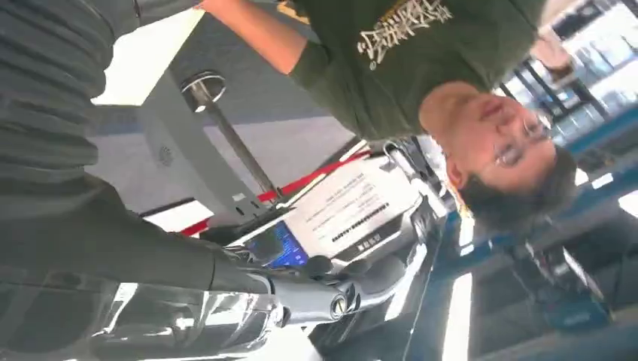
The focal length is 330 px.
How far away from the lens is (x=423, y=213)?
490.1 cm

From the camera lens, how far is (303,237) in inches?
269.24

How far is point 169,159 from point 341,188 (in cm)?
513.9

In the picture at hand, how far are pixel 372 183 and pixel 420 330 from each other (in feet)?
12.018

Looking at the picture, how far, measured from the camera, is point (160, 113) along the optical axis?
1439 millimetres

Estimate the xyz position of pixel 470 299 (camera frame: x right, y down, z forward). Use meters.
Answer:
(1.353, 1.045, 2.893)

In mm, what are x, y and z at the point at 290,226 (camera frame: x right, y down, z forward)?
(-603, 915, 6933)

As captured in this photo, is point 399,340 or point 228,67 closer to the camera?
point 228,67

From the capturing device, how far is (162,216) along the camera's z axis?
10.951 ft

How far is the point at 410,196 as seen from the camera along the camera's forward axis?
19.707 feet

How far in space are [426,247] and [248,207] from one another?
11.847 ft

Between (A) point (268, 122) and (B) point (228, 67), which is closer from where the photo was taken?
(B) point (228, 67)

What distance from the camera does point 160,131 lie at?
1.433 metres

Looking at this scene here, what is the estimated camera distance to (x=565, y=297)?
1626 millimetres

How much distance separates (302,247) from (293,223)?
54.4 centimetres

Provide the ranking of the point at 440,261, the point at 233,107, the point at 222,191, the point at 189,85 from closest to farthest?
the point at 222,191
the point at 189,85
the point at 233,107
the point at 440,261

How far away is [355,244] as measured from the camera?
6.414 meters

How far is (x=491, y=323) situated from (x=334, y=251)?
13.544 ft

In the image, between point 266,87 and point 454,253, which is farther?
point 454,253

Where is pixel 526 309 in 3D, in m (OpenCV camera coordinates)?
(1.651, 1.011, 2.572)

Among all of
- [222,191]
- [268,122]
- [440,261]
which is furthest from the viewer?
[440,261]

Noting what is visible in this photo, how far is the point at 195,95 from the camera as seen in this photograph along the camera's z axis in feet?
6.726

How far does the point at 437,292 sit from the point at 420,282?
1.454 ft
